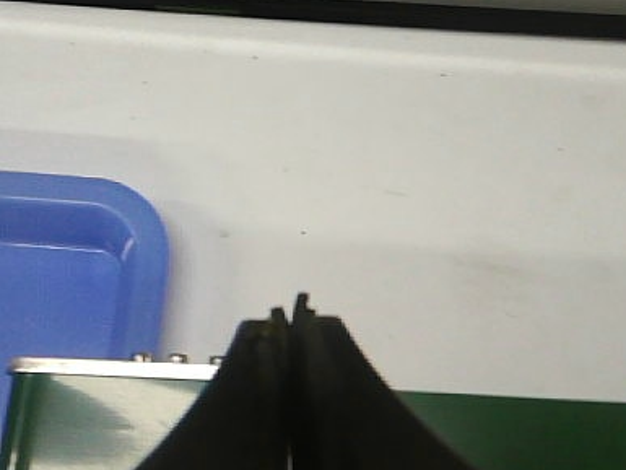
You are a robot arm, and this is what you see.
How much distance separates the camera from the spot at 182,142?
(A) 144 centimetres
(B) 38 centimetres
(C) 282 centimetres
(D) 74 centimetres

B

Looking at this photo, what's the depth of the spot at 530,59?
(A) 73 centimetres
(B) 40 centimetres
(C) 132 centimetres

B

what is distance of the spot at 400,90 to the camera
(A) 21 centimetres
(B) 39 centimetres

B

does the spot at 288,43 exceed 99 centimetres in distance from the camera
(A) Yes
(B) No

B

Can you measure the spot at 530,59 to the spot at 400,90?
(A) 7 centimetres
(B) 5 centimetres
(C) 10 centimetres
(D) 3 centimetres

A

